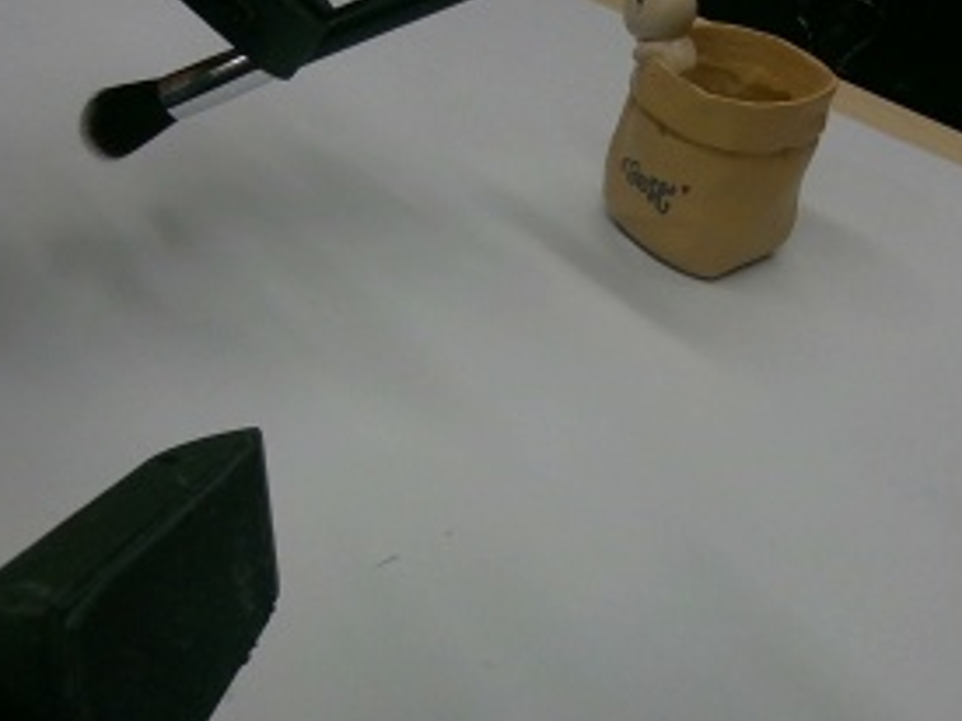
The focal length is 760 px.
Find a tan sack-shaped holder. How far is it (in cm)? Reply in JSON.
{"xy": [722, 124], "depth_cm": 27.0}
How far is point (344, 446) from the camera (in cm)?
24.0
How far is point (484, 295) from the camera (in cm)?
30.0
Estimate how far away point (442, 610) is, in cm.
20.3
